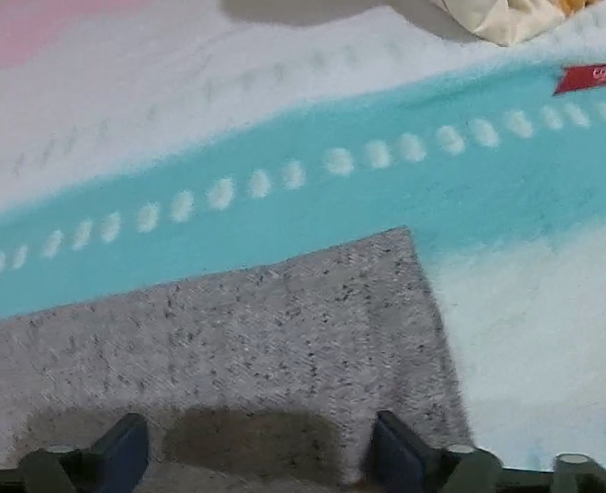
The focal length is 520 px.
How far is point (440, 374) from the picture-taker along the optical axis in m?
0.160

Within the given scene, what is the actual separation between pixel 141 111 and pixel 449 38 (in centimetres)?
17.6

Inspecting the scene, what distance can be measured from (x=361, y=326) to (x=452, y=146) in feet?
0.328

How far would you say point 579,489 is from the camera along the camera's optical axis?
79 mm

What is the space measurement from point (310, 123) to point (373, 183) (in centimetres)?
5.0

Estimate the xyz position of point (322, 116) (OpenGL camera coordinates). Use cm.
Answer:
(1.0, 6.2, -25.0)

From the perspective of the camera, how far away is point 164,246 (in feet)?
0.729

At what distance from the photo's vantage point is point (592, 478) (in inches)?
3.10

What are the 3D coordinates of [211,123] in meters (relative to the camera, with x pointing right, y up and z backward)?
(-0.046, 0.064, -0.265)

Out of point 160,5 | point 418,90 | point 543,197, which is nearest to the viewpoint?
point 543,197

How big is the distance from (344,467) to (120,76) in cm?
27.6

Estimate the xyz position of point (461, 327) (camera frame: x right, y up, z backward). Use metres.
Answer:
(0.055, -0.027, -0.177)

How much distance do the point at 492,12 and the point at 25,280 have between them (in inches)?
10.68

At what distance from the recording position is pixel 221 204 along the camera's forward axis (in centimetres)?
23.0

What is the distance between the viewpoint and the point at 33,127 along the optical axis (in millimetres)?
307

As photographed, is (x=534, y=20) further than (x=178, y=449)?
Yes

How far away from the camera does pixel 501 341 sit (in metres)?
0.171

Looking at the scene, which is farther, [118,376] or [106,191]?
[106,191]

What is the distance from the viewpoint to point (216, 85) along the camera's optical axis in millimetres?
284

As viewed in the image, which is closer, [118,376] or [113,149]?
[118,376]

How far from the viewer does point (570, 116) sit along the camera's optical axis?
222 millimetres

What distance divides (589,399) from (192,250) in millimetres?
164

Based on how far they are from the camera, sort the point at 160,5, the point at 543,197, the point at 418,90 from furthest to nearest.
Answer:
the point at 160,5, the point at 418,90, the point at 543,197
